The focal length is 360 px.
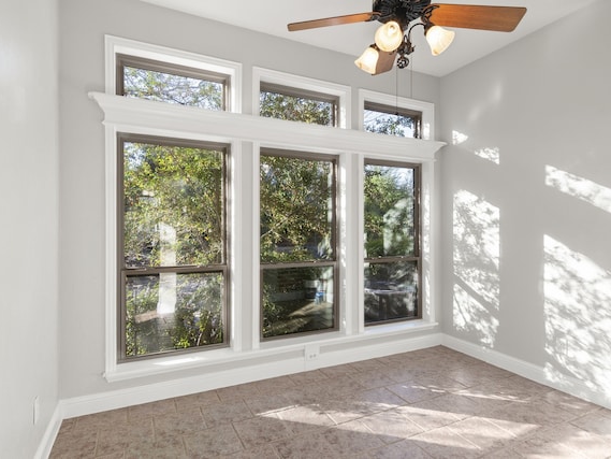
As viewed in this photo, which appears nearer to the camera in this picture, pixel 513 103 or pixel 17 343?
pixel 17 343

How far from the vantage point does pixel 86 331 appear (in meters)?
2.70

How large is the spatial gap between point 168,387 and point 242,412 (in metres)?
0.70

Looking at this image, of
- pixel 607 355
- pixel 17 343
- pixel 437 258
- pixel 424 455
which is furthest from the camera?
pixel 437 258

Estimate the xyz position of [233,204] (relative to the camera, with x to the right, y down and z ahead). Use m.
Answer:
(-0.65, -0.22, 3.20)

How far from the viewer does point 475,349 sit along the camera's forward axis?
3887 mm

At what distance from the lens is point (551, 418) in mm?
2657

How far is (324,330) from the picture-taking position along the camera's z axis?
375 cm

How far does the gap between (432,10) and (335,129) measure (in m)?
1.74

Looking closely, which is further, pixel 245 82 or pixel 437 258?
pixel 437 258

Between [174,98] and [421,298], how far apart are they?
3463 millimetres

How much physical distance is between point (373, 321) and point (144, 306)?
2.40 metres

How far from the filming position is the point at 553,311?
126 inches

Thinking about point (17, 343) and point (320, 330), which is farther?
point (320, 330)

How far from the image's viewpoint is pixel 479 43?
3.52m

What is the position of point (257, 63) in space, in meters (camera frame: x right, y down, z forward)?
(-0.45, -1.54, 3.30)

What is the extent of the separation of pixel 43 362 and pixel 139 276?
915 millimetres

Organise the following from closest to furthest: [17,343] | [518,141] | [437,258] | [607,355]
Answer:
[17,343], [607,355], [518,141], [437,258]

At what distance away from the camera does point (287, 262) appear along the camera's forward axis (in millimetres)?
3561

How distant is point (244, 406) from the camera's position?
2.81 meters

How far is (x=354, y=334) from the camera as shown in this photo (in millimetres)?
3750

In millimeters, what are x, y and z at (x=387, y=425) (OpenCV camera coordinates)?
(587, 1406, 2561)

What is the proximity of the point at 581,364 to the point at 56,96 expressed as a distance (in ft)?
15.1
